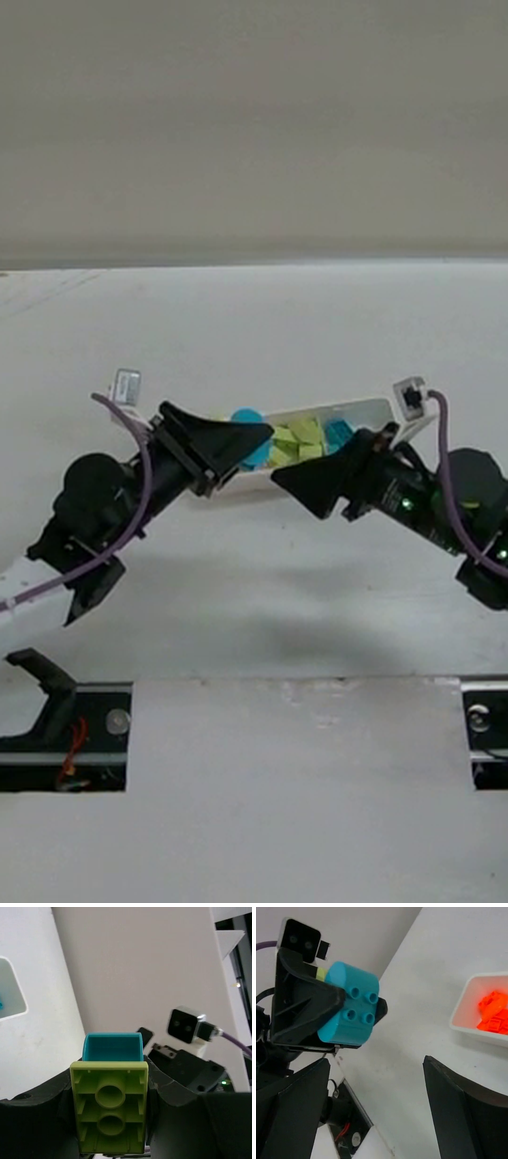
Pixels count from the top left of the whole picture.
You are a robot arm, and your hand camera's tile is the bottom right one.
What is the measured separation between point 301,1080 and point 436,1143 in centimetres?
29.5

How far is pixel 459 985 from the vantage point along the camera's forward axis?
1.385 feet

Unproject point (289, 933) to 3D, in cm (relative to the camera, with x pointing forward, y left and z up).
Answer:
(23.6, 10.6, 11.4)

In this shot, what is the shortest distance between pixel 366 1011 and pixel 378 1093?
1.158 ft

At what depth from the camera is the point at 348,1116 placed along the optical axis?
19.70 inches

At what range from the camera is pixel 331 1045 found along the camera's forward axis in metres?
0.215

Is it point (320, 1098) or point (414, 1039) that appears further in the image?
point (414, 1039)

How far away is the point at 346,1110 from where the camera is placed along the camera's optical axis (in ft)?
1.641

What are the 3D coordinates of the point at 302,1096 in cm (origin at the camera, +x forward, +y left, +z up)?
(10.1, 3.9, -3.1)

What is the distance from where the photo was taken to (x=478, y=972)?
39.7 centimetres

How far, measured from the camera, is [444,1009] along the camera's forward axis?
42.7cm

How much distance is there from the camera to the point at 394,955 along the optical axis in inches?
27.51

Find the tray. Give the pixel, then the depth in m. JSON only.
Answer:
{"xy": [466, 1020], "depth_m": 0.331}

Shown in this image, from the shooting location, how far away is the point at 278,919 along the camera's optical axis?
1.885ft

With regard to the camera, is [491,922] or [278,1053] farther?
[491,922]

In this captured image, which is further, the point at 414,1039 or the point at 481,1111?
the point at 414,1039

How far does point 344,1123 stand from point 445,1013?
349mm

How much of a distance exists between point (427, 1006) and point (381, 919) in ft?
1.366
